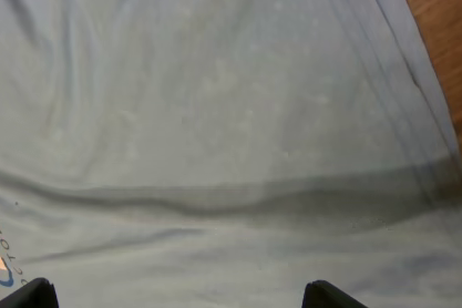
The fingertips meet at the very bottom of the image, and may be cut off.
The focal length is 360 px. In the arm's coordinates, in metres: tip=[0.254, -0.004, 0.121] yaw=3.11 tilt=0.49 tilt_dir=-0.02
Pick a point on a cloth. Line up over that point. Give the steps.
Cloth: pixel (153, 136)
Where the gripper would land: (290, 142)
Offset right in the image ~ -0.092 m
Offset up in the image ~ -0.014 m
Image right, in the arm's axes = (cos(yaw), sin(yaw)) = (cos(3.11), sin(3.11)) = (-1.000, 0.032)
Image up, in the arm's axes = (-sin(yaw), cos(yaw)) = (-0.032, -1.000)
Move = offset right * image right + offset up * image up = -0.092 * (-1.000, 0.032) + (-0.014) * (-0.032, -1.000) = (0.092, 0.011) m
Goal = tip + move = (0.254, -0.004) + (0.092, 0.011) = (0.346, 0.007) m
Length of the move = sqrt(0.092**2 + 0.011**2) = 0.093 m
Lined up before moving (within 0.02 m)? 0.093 >= 0.02, so no
